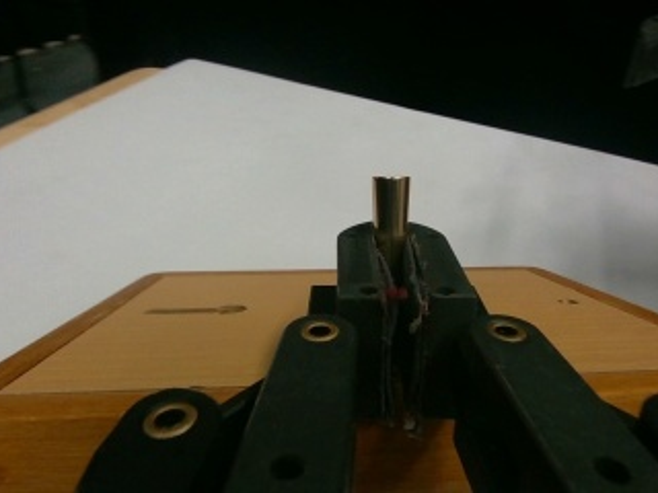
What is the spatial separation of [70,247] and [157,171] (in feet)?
0.28

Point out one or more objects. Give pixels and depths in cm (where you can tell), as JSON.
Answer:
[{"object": "short brass pin", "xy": [389, 204]}, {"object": "board", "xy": [218, 329], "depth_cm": 11.2}]

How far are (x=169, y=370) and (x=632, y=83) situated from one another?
0.20m

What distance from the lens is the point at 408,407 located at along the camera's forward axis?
8.1 centimetres

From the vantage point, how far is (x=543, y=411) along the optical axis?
2.09 inches

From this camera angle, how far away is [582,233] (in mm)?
287

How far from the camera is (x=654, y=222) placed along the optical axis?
299mm

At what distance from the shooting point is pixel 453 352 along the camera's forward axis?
76 millimetres

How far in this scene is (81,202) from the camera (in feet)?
0.94

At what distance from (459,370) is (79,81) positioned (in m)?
2.28

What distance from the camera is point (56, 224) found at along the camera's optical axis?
0.27 m

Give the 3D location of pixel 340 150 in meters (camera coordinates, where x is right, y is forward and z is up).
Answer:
(0.009, 0.350, 0.075)

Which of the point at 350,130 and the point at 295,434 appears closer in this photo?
the point at 295,434

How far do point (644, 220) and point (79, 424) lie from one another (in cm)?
34.8

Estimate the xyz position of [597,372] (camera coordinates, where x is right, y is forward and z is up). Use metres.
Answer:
(0.055, 0.089, -0.026)

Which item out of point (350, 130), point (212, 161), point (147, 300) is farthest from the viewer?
point (350, 130)

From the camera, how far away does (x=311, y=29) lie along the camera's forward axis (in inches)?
25.04

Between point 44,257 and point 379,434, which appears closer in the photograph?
point 379,434
